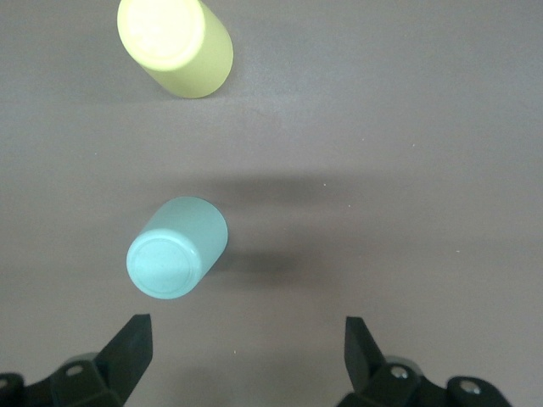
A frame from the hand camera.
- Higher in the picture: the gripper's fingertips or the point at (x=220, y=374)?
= the gripper's fingertips
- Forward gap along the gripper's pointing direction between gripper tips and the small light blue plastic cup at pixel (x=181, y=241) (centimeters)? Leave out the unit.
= 7.8
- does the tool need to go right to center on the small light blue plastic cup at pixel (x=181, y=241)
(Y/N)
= N
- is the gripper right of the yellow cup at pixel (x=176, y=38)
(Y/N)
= Y
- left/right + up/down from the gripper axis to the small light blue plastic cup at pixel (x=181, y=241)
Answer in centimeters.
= left 5.5; up 2.5
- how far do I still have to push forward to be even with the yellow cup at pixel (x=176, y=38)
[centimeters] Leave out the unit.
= 6.3
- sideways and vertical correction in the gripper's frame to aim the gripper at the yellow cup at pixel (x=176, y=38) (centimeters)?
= left 5.1; up 15.9
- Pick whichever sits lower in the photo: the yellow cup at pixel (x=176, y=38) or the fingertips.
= the fingertips
